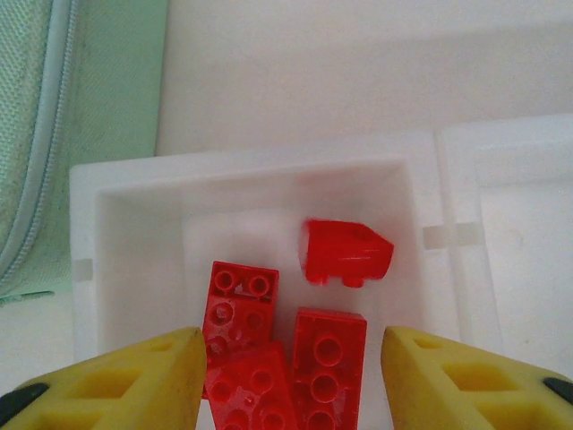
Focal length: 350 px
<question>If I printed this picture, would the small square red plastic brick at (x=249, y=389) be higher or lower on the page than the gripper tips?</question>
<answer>Lower.</answer>
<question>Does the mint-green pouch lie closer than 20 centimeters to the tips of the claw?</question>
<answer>Yes.</answer>
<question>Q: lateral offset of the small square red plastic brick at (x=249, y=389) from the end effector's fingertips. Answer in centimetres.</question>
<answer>1.6 centimeters to the left.</answer>
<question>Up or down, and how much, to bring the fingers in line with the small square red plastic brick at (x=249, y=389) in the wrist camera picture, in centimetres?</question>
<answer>4.9 centimeters down.</answer>
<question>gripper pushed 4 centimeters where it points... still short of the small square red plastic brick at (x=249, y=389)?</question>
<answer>No.</answer>
